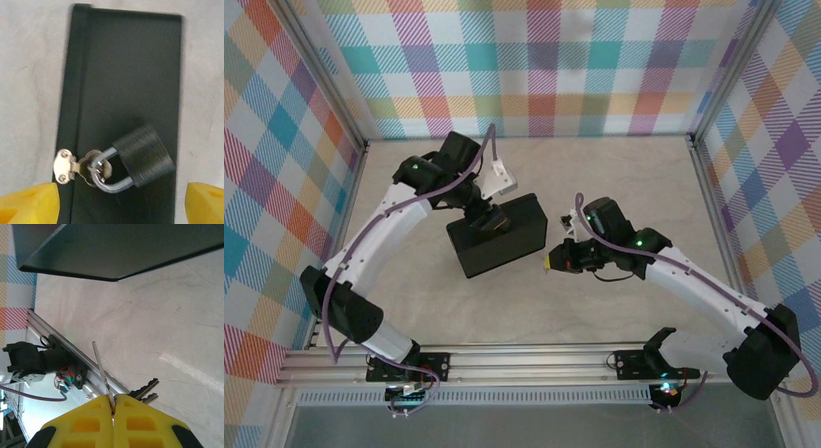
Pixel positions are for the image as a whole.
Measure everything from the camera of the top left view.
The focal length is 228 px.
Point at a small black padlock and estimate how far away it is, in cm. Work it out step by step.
Position in the image: (144, 154)
Edges: (94, 182), (163, 145)
Size in the image = √((163 - 94)² + (182 - 145)²) = 78 px
Real size ≈ 5.0 cm
Depth = focal length × real size / size in the image = 228 × 5.0 / 78 = 14.6 cm
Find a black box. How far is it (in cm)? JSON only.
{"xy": [124, 73], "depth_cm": 16.3}
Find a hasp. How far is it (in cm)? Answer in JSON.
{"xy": [63, 167], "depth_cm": 15.2}
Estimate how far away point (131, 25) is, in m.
0.166
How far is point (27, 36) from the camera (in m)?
0.353
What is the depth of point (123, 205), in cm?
15.1
